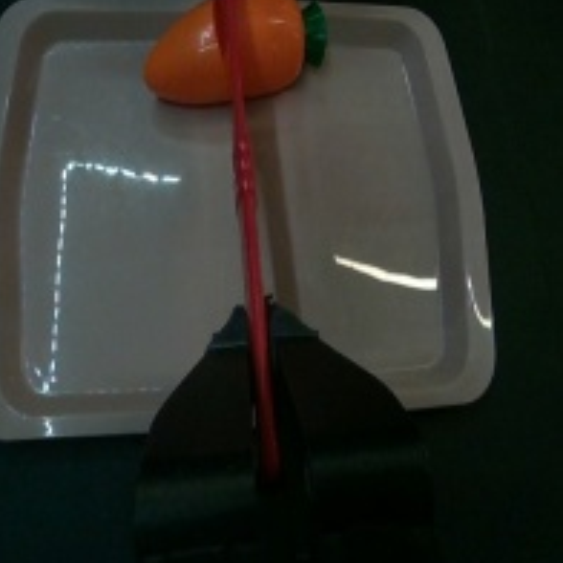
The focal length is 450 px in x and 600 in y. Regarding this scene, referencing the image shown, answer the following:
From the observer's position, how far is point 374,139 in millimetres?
224

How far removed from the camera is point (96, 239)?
0.194 meters

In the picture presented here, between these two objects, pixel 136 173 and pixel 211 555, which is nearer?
pixel 211 555

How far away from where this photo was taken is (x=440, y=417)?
198mm

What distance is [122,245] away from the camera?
19.4 centimetres

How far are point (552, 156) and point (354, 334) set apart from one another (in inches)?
5.40

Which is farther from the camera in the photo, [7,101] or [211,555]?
[7,101]

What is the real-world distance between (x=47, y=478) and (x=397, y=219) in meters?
0.172

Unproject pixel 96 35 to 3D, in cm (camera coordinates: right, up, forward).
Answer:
(-9.1, 9.0, 21.2)

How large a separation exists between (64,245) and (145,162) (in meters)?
0.045

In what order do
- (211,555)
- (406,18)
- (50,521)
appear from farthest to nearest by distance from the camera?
(406,18), (50,521), (211,555)

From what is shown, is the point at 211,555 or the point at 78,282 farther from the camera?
the point at 78,282

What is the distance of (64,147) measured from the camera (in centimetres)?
19.9

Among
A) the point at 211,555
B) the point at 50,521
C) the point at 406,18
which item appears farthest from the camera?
the point at 406,18

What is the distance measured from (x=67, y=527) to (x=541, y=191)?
0.249 metres

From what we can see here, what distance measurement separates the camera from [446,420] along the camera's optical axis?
0.198 metres

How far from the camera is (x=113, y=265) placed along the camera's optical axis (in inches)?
7.56

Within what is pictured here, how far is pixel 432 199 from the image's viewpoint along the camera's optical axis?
0.725 ft

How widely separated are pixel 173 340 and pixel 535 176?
19.3 centimetres

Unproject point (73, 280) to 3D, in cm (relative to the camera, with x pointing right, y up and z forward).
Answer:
(-9.0, 0.0, 18.8)

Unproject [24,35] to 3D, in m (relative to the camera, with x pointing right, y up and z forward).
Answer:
(-0.121, 0.087, 0.200)

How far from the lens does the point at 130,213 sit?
0.649 feet
